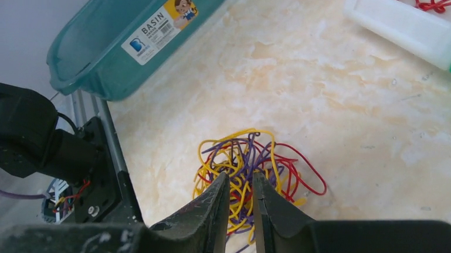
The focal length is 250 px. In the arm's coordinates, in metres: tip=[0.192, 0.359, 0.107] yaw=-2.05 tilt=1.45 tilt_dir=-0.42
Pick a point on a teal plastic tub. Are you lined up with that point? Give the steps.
Teal plastic tub: pixel (123, 34)
Where the gripper would land if it went straight down: (289, 218)
Gap right in the image ~ -0.187 m
Gap up in the image ~ 0.251 m
Image right, in the arm's axes = (cos(yaw), sin(yaw)) = (cos(-2.05), sin(-2.05)) = (-0.461, -0.887)
Image up, in the arm's axes = (-sin(yaw), cos(yaw)) = (0.887, -0.461)
Move = gap right * image right + gap up * image up = -0.187 * (-0.461, -0.887) + 0.251 * (0.887, -0.461) = (0.309, 0.050) m
New position = tip + move = (0.192, 0.359) + (0.309, 0.050) = (0.501, 0.409) m
Length of the move = sqrt(0.309**2 + 0.050**2) = 0.313 m
Lined up (within 0.02 m)? 0.313 >= 0.02, so no
